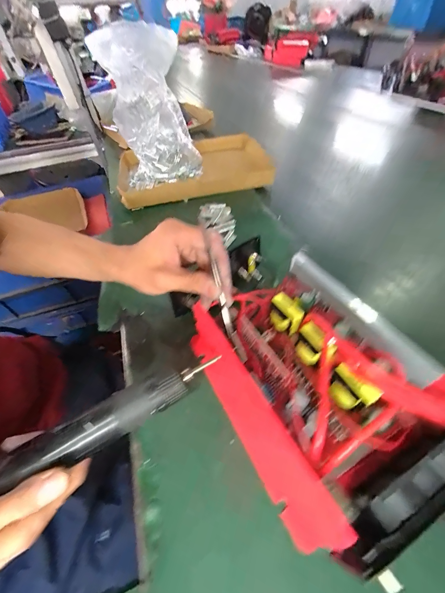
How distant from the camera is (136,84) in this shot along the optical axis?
0.492 m

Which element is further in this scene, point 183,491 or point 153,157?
point 153,157

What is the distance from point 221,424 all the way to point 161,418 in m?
0.057

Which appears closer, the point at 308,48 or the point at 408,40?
the point at 308,48

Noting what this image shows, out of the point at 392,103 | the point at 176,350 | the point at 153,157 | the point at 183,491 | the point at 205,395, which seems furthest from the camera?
the point at 392,103

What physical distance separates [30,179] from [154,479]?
4.906 feet

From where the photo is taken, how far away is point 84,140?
0.806 metres

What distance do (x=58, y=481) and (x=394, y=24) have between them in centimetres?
293.3

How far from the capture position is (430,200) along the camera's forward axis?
0.517 meters

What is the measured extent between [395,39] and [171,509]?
2.991 m

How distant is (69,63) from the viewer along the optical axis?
641 millimetres

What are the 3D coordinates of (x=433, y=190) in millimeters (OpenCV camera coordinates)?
(418, -210, 496)

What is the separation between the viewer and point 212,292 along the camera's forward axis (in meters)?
0.243

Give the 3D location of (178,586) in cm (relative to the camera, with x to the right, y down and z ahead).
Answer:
(-3.0, 19.4, 16.8)

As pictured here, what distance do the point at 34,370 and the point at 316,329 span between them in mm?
359

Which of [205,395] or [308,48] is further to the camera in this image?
[308,48]

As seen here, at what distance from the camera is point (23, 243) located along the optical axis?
323 millimetres

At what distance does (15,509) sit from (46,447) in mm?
38

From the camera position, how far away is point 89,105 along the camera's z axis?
2.411ft

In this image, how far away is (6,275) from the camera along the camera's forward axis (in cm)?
65.9

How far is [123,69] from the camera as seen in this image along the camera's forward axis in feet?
1.567

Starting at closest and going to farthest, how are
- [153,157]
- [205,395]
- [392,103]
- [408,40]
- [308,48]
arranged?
1. [205,395]
2. [153,157]
3. [392,103]
4. [308,48]
5. [408,40]

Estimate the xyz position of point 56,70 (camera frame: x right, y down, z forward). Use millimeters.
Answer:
(-434, -589, 653)
